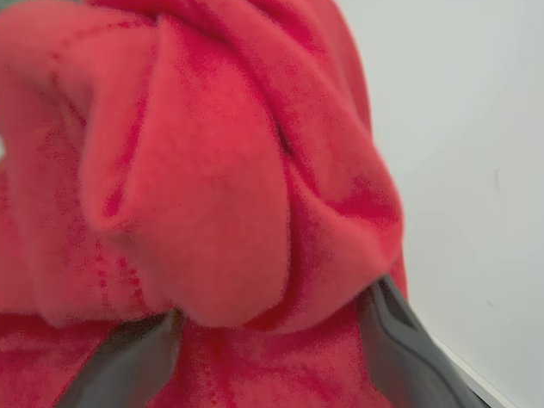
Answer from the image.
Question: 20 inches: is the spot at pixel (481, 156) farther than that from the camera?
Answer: yes

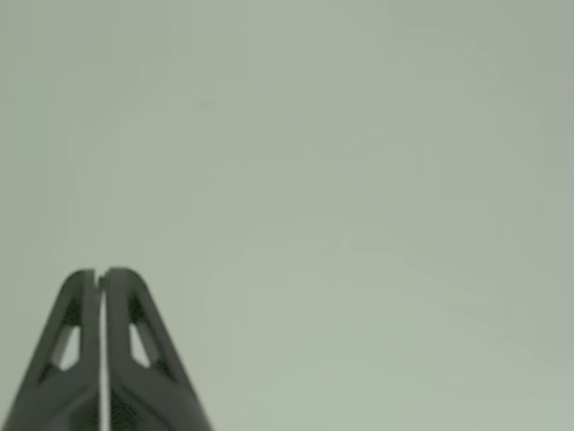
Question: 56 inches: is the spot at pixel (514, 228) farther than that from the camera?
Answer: no

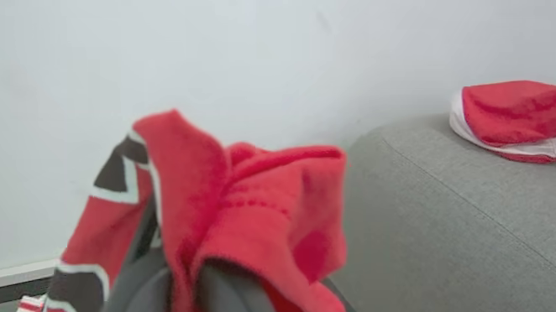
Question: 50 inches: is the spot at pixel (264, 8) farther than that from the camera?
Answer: no

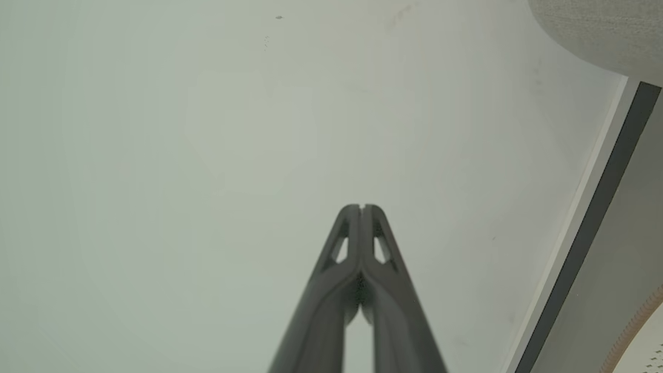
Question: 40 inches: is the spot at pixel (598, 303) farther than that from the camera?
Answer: no

